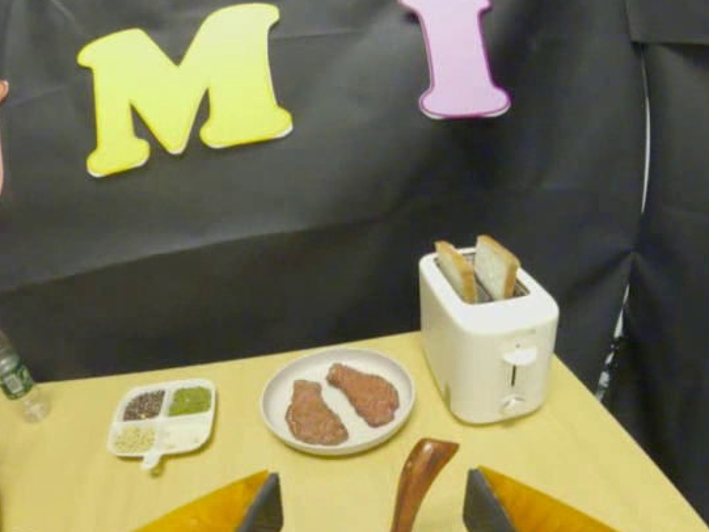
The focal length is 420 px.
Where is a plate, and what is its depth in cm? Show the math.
Location: (307, 367)
Opposite edges: (261, 401), (413, 401)
Apparent size = 413 - 261 = 152 px
Physical size ≈ 20.3 cm
Depth = focal length · physical size / apparent size = 420 · 20.3 / 152 = 56.1 cm
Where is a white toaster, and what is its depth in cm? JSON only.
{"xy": [488, 341], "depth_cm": 43.1}
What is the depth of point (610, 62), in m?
0.634
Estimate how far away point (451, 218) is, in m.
0.743
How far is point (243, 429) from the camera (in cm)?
51.6
